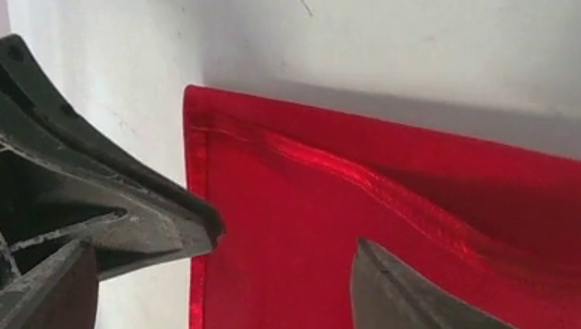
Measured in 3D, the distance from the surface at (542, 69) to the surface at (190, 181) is 18.4 centimeters.
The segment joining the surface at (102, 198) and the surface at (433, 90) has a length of 12.7 centimeters.
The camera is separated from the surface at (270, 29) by 25.2 centimeters.
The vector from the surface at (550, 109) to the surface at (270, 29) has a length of 12.4 centimeters.
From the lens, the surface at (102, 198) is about 23.9 centimeters away.
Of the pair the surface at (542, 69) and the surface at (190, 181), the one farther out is the surface at (190, 181).
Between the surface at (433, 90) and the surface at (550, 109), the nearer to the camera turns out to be the surface at (550, 109).
